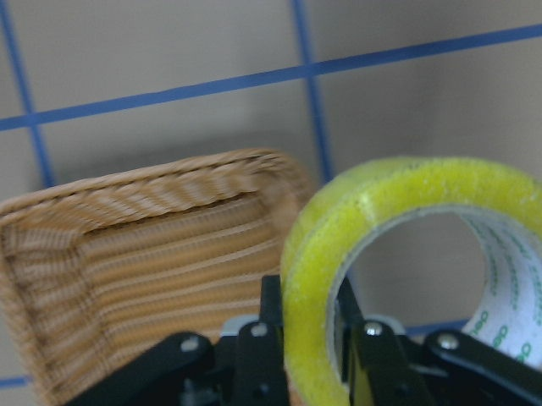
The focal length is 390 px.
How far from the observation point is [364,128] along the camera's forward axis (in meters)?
0.318

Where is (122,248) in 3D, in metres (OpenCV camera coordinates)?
(-0.134, 0.040, 0.344)

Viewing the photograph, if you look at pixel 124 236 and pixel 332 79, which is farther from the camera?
pixel 124 236

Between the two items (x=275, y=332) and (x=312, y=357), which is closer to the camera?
(x=275, y=332)

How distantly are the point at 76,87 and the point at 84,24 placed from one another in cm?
5.3

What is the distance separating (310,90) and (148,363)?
0.850 feet

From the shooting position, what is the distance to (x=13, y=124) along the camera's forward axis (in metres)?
0.340

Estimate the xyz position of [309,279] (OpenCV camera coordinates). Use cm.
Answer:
(1.2, 2.7, 13.6)

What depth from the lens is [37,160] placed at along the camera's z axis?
0.342 meters

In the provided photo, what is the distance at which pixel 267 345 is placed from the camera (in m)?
0.105

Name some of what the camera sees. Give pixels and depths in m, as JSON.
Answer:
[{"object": "tape", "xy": [373, 199], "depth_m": 0.133}]

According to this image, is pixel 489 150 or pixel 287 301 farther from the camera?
pixel 489 150

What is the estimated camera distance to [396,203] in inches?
5.23

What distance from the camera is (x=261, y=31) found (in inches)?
12.29

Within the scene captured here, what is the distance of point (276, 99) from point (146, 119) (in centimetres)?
11.3

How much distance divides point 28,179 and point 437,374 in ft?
1.178

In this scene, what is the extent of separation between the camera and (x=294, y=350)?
0.457ft

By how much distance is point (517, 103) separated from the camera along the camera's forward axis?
31.2cm
